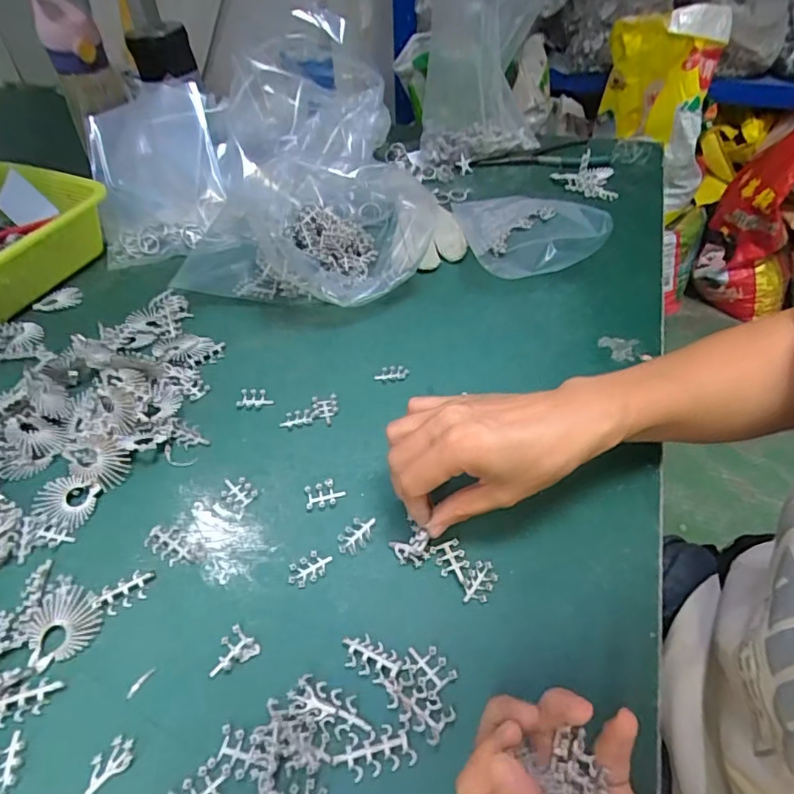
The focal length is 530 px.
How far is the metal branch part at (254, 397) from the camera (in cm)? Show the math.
Opposite edges: (236, 402), (274, 401)
True size ≈ 3.2 cm
Size in pixels = √((274 - 236)² + (402 - 401)²) = 38 px
Distance from the camera = focal length × true size / size in pixels = 530 × 3.2 / 38 = 44.6 cm
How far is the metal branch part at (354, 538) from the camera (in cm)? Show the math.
Opposite edges: (374, 517), (340, 553)
True size ≈ 3.2 cm
Size in pixels = √((374 - 340)² + (553 - 517)²) = 50 px
Distance from the camera = focal length × true size / size in pixels = 530 × 3.2 / 50 = 33.9 cm
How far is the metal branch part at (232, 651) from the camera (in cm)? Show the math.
Opposite edges: (250, 636), (211, 678)
True size ≈ 3.3 cm
Size in pixels = √((250 - 211)² + (678 - 636)²) = 57 px
Distance from the camera = focal length × true size / size in pixels = 530 × 3.3 / 57 = 30.7 cm
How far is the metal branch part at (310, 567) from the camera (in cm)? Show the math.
Opposite edges: (289, 583), (332, 556)
True size ≈ 3.3 cm
Size in pixels = √((332 - 289)² + (583 - 556)²) = 51 px
Distance from the camera = focal length × true size / size in pixels = 530 × 3.3 / 51 = 34.3 cm
